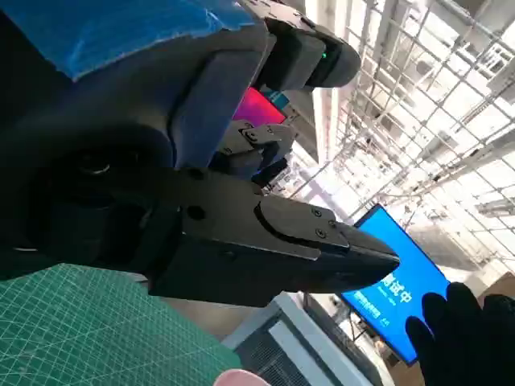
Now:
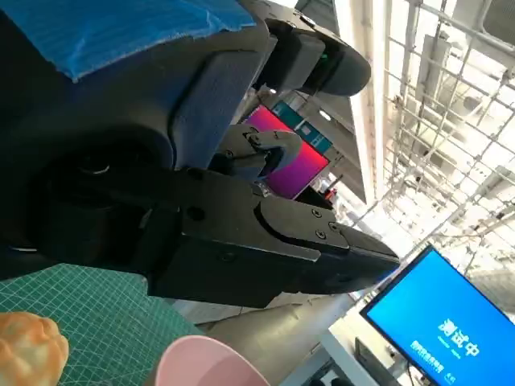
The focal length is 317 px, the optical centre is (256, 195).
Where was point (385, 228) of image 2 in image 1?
[335, 188]
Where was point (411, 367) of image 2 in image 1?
[352, 314]
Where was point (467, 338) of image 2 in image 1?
[402, 288]
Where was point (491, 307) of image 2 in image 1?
[425, 260]
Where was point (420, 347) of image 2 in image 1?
[362, 297]
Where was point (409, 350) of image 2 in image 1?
[352, 299]
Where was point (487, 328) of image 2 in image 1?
[420, 278]
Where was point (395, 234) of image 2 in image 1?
[344, 193]
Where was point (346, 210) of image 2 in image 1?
[299, 168]
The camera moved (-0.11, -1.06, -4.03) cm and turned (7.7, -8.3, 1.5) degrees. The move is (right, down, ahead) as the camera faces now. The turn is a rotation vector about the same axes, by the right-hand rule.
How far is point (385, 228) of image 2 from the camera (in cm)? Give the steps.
In image 1: (335, 188)
Lens distortion: small
Without the rotation = (335, 188) rotated by (-7.7, 8.3, -1.5) degrees = (387, 229)
Parallax in x = 387 - 385 = 2 px, too small to triangulate
Depth by eye ≈ 439.4 cm
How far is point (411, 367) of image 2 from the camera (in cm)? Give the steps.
In image 1: (352, 314)
Lens distortion: small
Without the rotation = (352, 314) rotated by (-7.7, 8.3, -1.5) degrees = (417, 371)
Parallax in x = 417 - 411 = 6 px, too small to triangulate
Depth by eye ≈ 109.2 cm
